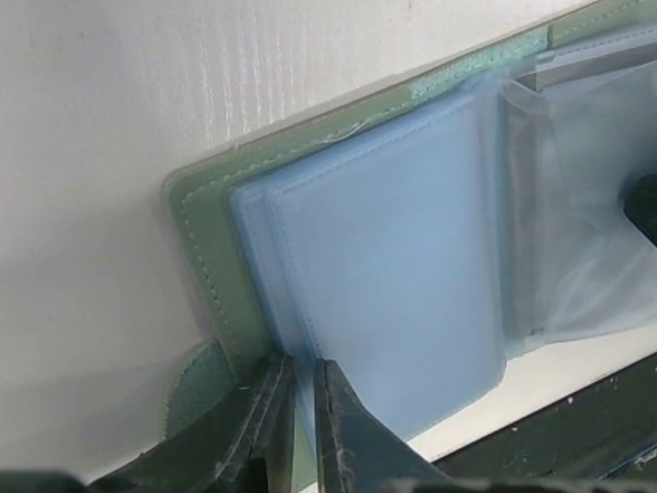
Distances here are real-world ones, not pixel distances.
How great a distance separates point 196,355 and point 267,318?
1.9cm

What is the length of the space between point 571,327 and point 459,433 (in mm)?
53

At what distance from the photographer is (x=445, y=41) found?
140mm

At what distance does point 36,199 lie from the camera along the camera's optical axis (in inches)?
4.26

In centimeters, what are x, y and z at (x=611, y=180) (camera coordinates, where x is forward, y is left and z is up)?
(17.1, -7.9, 1.8)

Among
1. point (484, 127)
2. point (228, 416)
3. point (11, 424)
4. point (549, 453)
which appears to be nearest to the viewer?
point (228, 416)

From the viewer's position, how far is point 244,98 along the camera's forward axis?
12.1cm

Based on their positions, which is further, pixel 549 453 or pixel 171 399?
pixel 549 453

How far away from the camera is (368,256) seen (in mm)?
145

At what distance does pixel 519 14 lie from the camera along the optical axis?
0.147 meters

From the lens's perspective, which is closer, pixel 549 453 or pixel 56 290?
pixel 56 290

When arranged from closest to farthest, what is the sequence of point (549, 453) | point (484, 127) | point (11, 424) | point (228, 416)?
1. point (228, 416)
2. point (11, 424)
3. point (484, 127)
4. point (549, 453)

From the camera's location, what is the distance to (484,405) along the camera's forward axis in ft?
0.689

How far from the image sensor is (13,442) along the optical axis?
124 mm

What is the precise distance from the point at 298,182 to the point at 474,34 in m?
0.055

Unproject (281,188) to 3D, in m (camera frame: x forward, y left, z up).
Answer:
(0.127, 0.010, 0.012)

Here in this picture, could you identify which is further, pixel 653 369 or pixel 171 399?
pixel 653 369

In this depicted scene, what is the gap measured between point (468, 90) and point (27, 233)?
99 mm

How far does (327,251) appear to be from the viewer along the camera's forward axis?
139 millimetres

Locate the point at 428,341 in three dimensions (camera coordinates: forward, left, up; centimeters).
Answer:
(16.8, -2.8, -2.7)

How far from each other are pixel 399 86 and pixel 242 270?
53mm

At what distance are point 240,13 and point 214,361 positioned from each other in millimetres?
75

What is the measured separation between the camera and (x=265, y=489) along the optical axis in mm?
102
